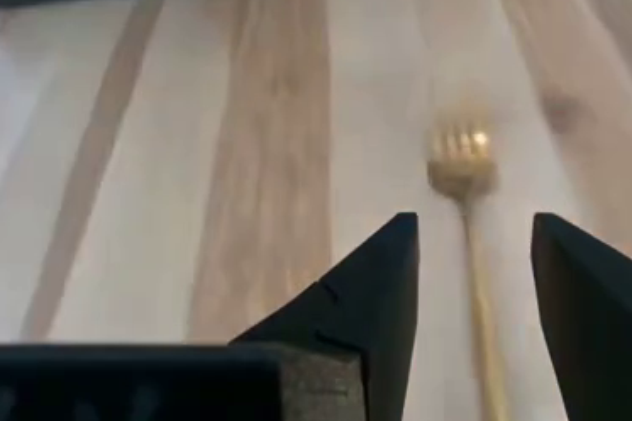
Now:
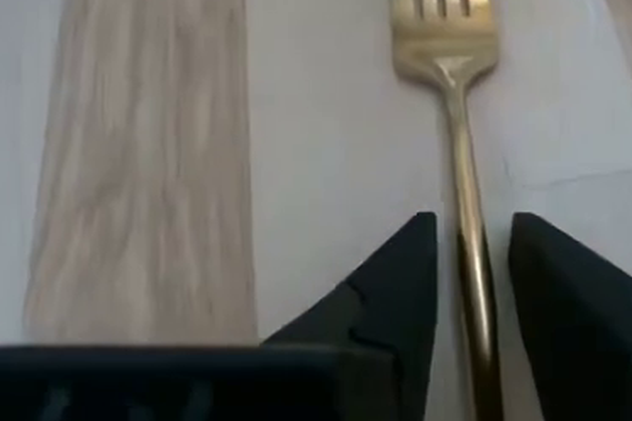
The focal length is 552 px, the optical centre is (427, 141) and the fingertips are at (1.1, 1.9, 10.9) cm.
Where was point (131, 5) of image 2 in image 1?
[259, 148]
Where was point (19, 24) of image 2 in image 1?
[192, 157]
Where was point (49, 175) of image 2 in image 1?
[207, 244]
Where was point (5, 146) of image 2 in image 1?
[183, 227]
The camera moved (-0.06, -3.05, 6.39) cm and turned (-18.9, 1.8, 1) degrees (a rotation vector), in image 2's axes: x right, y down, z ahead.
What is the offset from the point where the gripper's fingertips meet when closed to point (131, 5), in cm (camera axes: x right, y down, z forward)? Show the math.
In image 1: (259, 148)
Lens distortion: small
Without the rotation = (259, 148) rotated by (18.9, -1.8, -1) degrees = (229, -38)
Disparity in x = 229 - 131 = 98 px
Pixels from centre = 229 - 427 = -198 px
Depth = (focal length * move right - pixels from centre * move ahead) / disparity = (552 * (-0.06) - (-198) * 6.39) / 98 = (-33.12 - (-1265.22)) / 98 = 1232.1 / 98 = 12.6 cm
Right of the camera = (x - centre x) * depth / focal length = (131 - 427) * 12.6 / 552 = -6.8 cm
Down from the camera = (y - centre y) * depth / focal length = (5 - 141) * 12.6 / 552 = -3.1 cm
Offset = (right, down, depth) - fingertips = (-6.8, -3.1, 12.6) - (1.1, 1.9, 10.9) = (-7.9, -5.0, 1.7) cm
Is that point where the fingertips would close? no
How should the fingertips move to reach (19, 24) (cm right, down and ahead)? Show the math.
In image 1: (192, 157)
Lens distortion: small
Without the rotation = (192, 157) rotated by (18.9, -1.8, -1) degrees = (158, -27)
Disparity in x = 158 - 19 = 139 px
Pixels from centre = 158 - 427 = -269 px
Depth = (focal length * move right - pixels from centre * move ahead) / disparity = (552 * (-0.06) - (-269) * 6.39) / 139 = (-33.12 - (-1718.91)) / 139 = 1685.79 / 139 = 12.1 cm
Right of the camera ~ -9.1 cm
Down from the camera ~ -2.6 cm
Offset = (right, down, depth) - fingertips = (-9.1, -2.6, 12.1) - (1.1, 1.9, 10.9) = (-10.2, -4.5, 1.2) cm
Is that point where the fingertips would close? no
